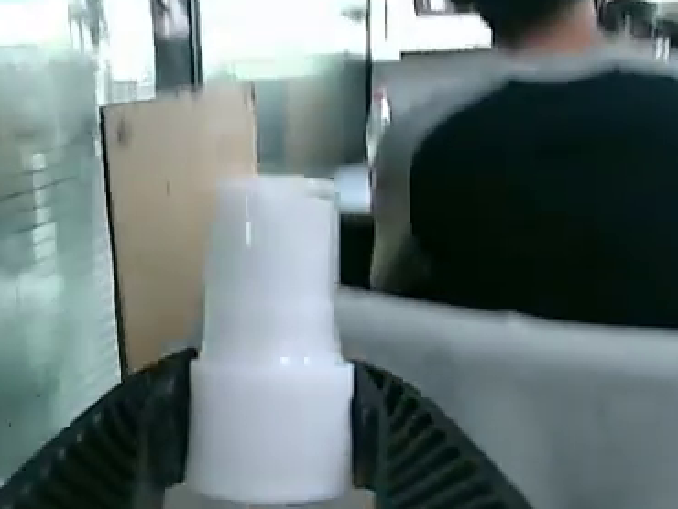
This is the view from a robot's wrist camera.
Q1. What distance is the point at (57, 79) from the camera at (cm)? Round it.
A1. 109 cm.

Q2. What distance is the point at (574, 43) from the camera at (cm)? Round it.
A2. 90 cm.

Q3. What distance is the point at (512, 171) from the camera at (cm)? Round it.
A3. 87 cm.

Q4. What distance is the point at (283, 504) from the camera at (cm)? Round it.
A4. 13 cm.

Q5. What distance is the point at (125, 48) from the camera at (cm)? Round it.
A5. 120 cm.

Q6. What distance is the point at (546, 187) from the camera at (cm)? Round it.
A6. 86 cm.

